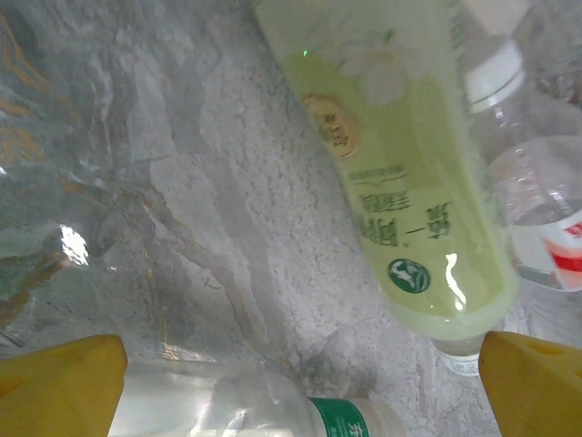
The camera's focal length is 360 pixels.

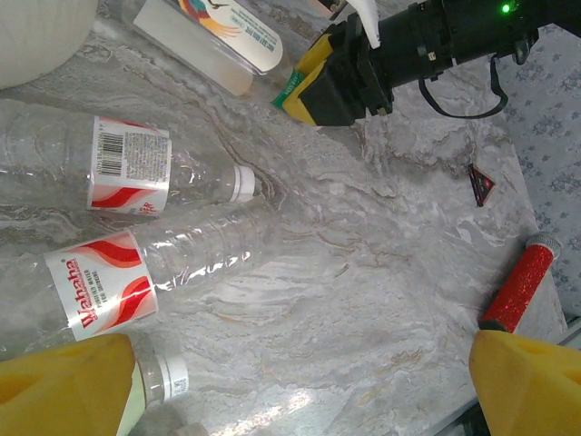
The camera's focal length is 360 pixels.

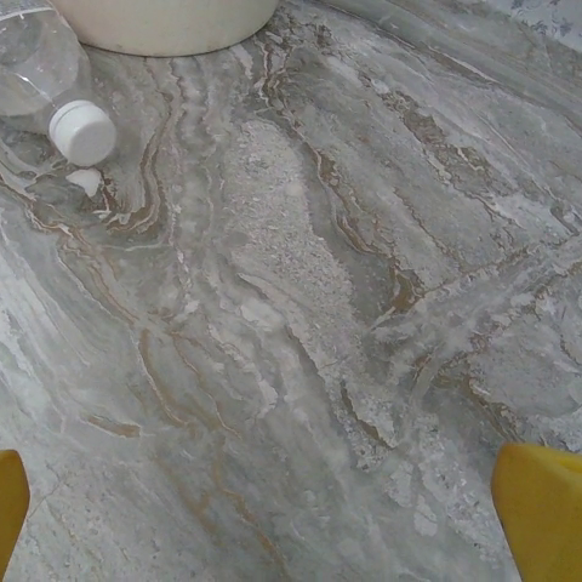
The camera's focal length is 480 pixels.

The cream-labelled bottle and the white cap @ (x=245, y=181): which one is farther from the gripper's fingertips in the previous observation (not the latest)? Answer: The cream-labelled bottle.
